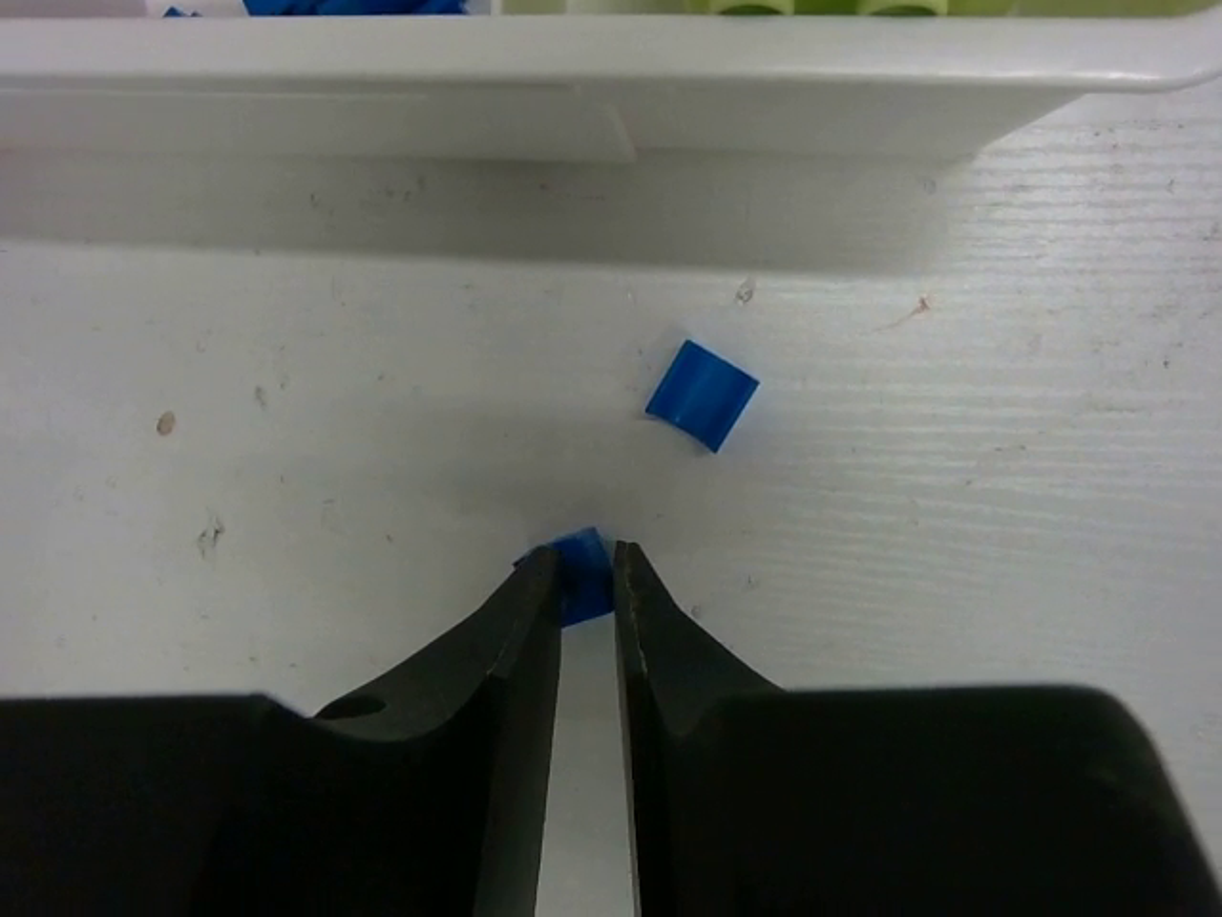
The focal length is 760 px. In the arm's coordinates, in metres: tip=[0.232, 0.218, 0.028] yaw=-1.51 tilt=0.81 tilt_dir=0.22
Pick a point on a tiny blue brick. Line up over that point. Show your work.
Tiny blue brick: at (701, 396)
Where the gripper would land: (592, 557)
Offset right in the picture ~ 0.022 m
Offset up in the picture ~ 0.032 m
Picture right, in the arm's axes = (cos(yaw), sin(yaw)) = (cos(-1.51), sin(-1.51)) = (0.061, -0.998)
Picture up, in the arm's axes = (-sin(yaw), cos(yaw)) = (0.998, 0.061)
Move = offset right * picture right + offset up * picture up = 0.022 * (0.061, -0.998) + 0.032 * (0.998, 0.061) = (0.033, -0.020) m
Target = tip + move = (0.232, 0.218) + (0.033, -0.020) = (0.265, 0.198) m
Distance to move = sqrt(0.033**2 + (-0.020)**2) = 0.039 m
Lined up before moving (within 0.02 m)? 0.039 >= 0.02, so no
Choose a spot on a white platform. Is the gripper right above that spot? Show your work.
White platform: at (961, 491)
Where the gripper would land: (592, 557)
Offset right in the picture ~ 0.071 m
Offset up in the picture ~ 0.014 m
Picture right, in the arm's axes = (cos(yaw), sin(yaw)) = (cos(-1.51), sin(-1.51)) = (0.061, -0.998)
Picture up, in the arm's axes = (-sin(yaw), cos(yaw)) = (0.998, 0.061)
Move = offset right * picture right + offset up * picture up = 0.071 * (0.061, -0.998) + 0.014 * (0.998, 0.061) = (0.018, -0.070) m
Target = tip + move = (0.232, 0.218) + (0.018, -0.070) = (0.250, 0.148) m
Distance to move = sqrt(0.018**2 + (-0.070)**2) = 0.072 m
Lined up (within 0.02 m)? 0.072 >= 0.02, so no
